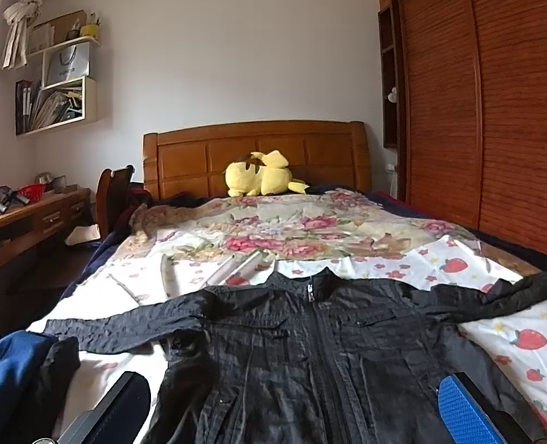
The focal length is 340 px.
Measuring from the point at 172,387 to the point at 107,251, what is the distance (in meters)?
1.021

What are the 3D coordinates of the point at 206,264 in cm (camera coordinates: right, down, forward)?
(-21.1, 13.0, 106.4)

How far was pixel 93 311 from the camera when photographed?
0.738m

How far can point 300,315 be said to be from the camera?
2.198 ft

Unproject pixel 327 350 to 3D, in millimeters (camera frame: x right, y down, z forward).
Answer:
(90, 215, 542)

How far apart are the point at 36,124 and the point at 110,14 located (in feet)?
2.862

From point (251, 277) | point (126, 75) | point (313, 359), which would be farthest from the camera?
point (126, 75)

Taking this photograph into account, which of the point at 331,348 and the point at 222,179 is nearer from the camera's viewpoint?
the point at 331,348

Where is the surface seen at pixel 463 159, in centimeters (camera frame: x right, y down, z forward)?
(82.7, -30.4, 133.7)

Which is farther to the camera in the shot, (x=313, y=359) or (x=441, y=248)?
(x=441, y=248)

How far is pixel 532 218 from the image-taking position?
0.932m

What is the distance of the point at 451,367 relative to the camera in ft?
1.484

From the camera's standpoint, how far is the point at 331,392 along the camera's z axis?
16.70 inches

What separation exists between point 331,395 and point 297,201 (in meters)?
1.412

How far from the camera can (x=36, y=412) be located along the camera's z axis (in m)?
0.335

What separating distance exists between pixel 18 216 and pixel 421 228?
1688mm

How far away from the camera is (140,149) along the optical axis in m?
2.070

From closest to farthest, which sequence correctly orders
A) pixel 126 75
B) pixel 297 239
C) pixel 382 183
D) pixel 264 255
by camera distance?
pixel 264 255
pixel 297 239
pixel 126 75
pixel 382 183

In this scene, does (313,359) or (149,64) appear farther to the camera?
(149,64)

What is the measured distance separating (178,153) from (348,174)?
3.541ft

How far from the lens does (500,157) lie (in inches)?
42.73

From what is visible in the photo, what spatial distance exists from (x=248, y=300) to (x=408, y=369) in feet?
1.242

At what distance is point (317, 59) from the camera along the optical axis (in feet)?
6.913
